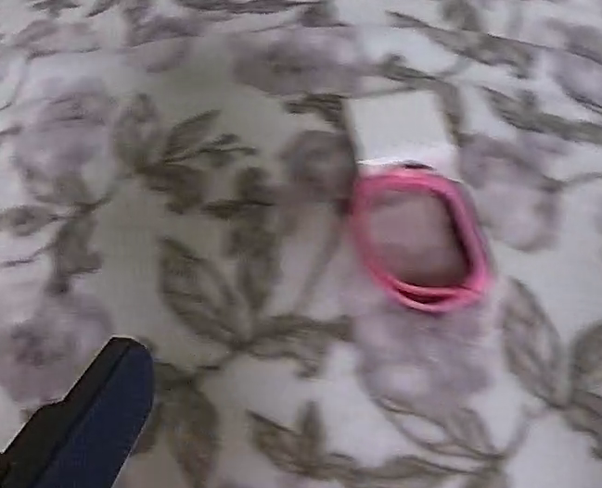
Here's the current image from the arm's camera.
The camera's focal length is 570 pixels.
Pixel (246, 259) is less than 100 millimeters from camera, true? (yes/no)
No
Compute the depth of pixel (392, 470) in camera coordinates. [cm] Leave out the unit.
20.3
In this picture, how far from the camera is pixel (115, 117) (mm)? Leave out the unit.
284
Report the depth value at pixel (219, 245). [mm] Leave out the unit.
249
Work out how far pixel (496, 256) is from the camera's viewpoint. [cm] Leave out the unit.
23.8
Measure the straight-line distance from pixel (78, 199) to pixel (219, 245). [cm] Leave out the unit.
7.8
